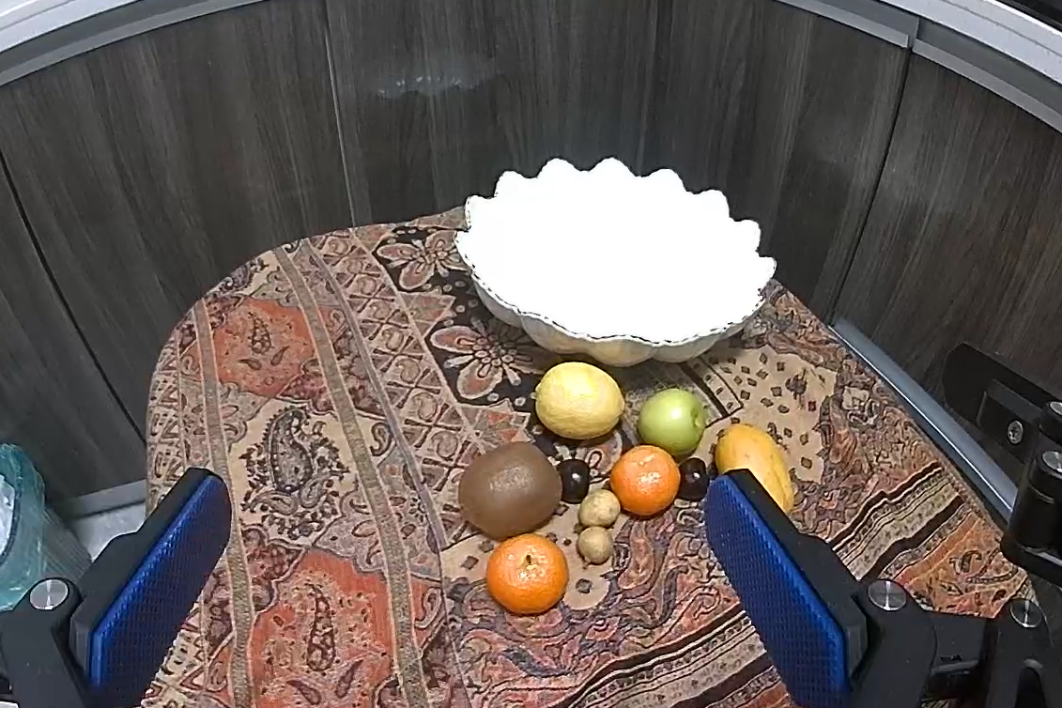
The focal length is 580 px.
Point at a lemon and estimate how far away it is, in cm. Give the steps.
Pixel: (578, 401)
Opposite edges: (536, 387), (622, 416)
Span in the image = sqrt((622 - 536)^2 + (416 - 387)^2) = 91 px
True span ≈ 6.4 cm
Distance = focal length * true span / span in the image = 580 * 6.4 / 91 = 40.8 cm
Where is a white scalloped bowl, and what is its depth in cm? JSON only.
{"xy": [616, 271], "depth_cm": 55.6}
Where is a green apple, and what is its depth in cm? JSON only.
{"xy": [672, 420], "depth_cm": 37.7}
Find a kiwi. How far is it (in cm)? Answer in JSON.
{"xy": [510, 490], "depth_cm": 33.6}
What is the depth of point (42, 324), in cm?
60.8
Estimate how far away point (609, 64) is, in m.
0.73
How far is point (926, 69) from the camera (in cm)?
36.7
